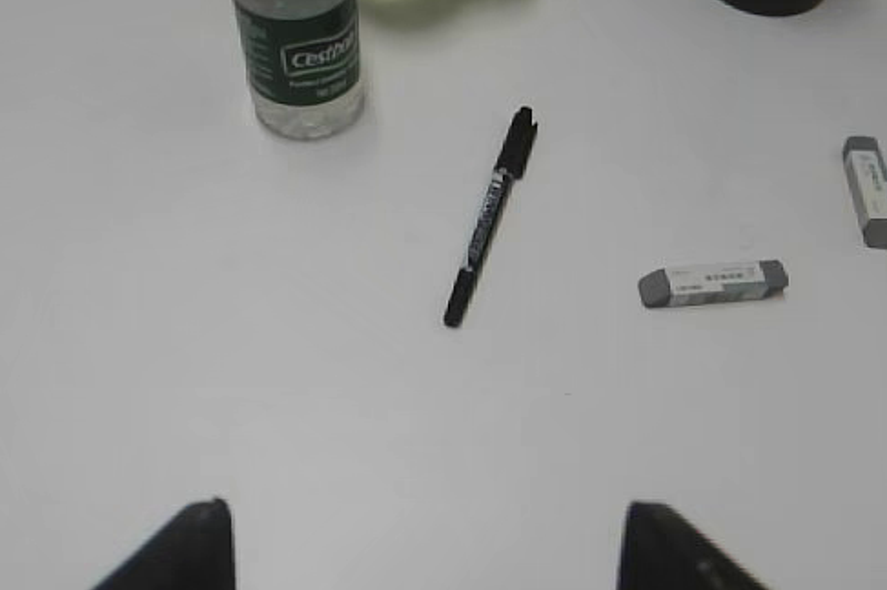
Question: Which of the black pen @ x=523, y=130 or the eraser @ x=867, y=175 could be slid right, as the camera sees it, without getting any closer to the other?
(a) the black pen
(b) the eraser
Answer: b

Question: From the camera's view, can you rule out the eraser @ x=867, y=175 being to the right of the black pen @ x=523, y=130?
(a) yes
(b) no
Answer: b

